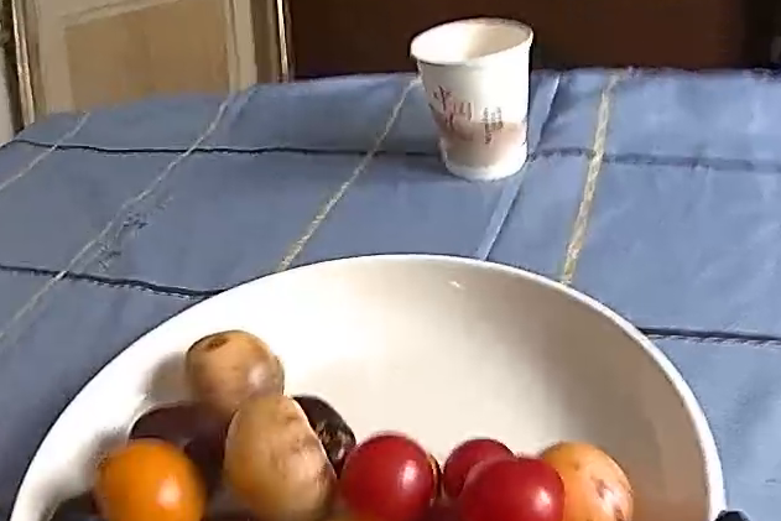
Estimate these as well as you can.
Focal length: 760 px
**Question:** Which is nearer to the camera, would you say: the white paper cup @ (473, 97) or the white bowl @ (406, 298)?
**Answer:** white bowl

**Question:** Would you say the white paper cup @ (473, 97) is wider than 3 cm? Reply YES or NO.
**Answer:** YES

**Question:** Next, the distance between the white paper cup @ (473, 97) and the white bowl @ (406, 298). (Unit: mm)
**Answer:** 152

